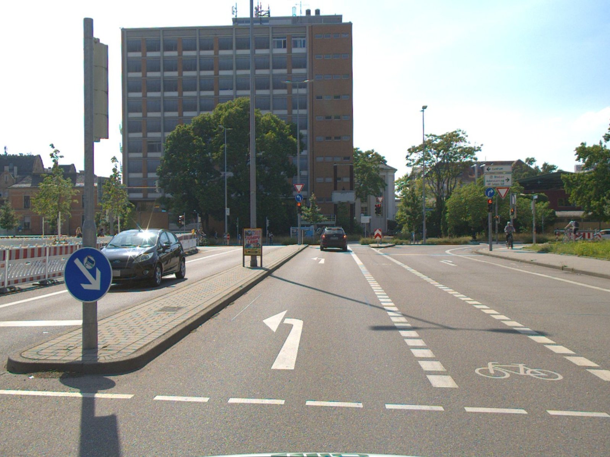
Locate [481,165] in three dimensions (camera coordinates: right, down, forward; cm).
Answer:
(1122, -381, 3942)

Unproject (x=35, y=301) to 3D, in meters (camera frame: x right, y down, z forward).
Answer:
(-5.72, 1.49, 12.90)

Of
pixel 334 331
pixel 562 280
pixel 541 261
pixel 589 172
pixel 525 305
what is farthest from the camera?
pixel 589 172

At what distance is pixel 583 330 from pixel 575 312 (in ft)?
7.34

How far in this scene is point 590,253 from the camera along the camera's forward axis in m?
29.5

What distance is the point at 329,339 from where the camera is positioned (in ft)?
27.3

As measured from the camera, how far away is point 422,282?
57.8 feet

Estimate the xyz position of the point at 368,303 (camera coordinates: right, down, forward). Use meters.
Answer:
(1.28, 1.44, 12.45)

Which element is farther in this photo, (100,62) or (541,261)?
(541,261)

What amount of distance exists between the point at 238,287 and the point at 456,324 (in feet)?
18.8

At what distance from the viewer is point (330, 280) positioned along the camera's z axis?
57.8 ft

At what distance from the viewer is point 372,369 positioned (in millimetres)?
6699

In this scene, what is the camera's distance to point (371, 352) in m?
7.47

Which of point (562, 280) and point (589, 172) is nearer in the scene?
point (562, 280)

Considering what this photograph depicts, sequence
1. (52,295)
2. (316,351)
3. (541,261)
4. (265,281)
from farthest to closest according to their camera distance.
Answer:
(541,261) > (265,281) > (52,295) > (316,351)

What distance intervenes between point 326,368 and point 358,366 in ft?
1.28

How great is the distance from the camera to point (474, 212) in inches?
2978

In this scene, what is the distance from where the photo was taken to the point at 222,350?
24.7 feet

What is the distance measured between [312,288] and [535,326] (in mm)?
6379

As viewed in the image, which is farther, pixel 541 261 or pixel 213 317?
pixel 541 261

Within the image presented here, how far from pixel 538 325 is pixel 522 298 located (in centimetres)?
420

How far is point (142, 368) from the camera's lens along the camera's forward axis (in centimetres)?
656

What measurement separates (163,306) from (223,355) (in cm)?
354
